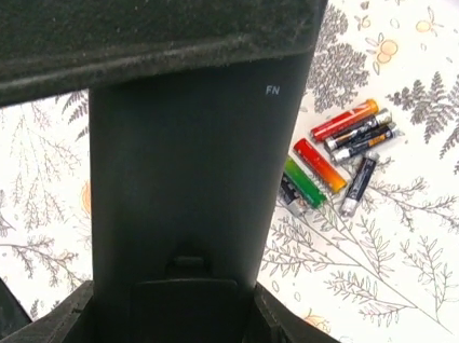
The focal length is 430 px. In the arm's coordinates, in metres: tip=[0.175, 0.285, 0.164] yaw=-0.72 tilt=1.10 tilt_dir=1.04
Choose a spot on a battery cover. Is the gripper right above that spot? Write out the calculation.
Battery cover: pixel (181, 333)
Spot straight below the gripper: (172, 290)
Error right in the picture ≈ 0.013 m
Error up in the picture ≈ -0.014 m
Picture right, in the arm's axes = (cos(yaw), sin(yaw)) = (cos(-0.72), sin(-0.72)) = (0.752, -0.659)
Picture up, in the arm's axes = (-sin(yaw), cos(yaw)) = (0.659, 0.752)
Move = error right × picture right + error up × picture up = 0.013 × (0.752, -0.659) + (-0.014) × (0.659, 0.752) = (0.001, -0.019) m
New position = tip + move = (0.175, 0.285) + (0.001, -0.019) = (0.176, 0.266) m
Length of the move = √(0.001² + (-0.019)²) = 0.019 m
Lined up (within 0.02 m)? 0.019 < 0.02, so yes
